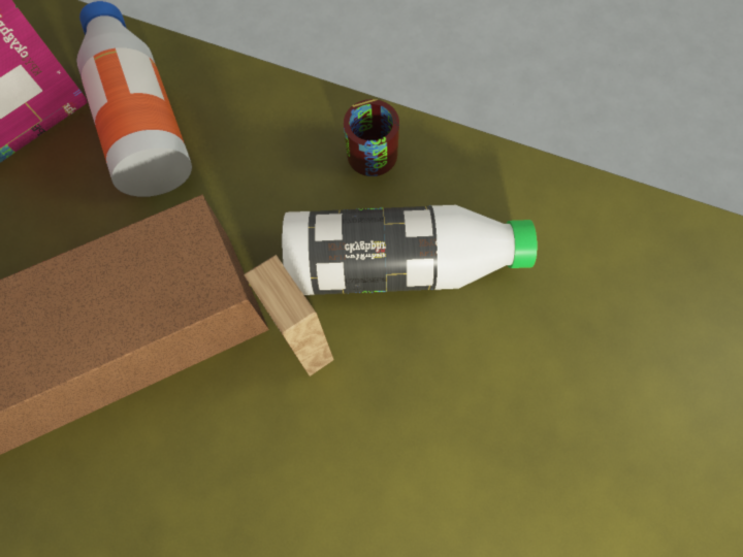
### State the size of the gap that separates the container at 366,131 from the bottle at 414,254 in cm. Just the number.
4.2

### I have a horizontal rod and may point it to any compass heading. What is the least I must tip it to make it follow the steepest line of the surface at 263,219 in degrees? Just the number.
0

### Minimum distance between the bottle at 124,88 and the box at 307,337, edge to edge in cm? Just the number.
12.8

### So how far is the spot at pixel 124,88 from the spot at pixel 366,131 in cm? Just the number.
16.5

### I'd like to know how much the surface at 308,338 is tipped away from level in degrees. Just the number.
90

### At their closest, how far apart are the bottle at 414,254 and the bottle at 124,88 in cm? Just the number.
8.2

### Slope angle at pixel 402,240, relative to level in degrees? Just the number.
13

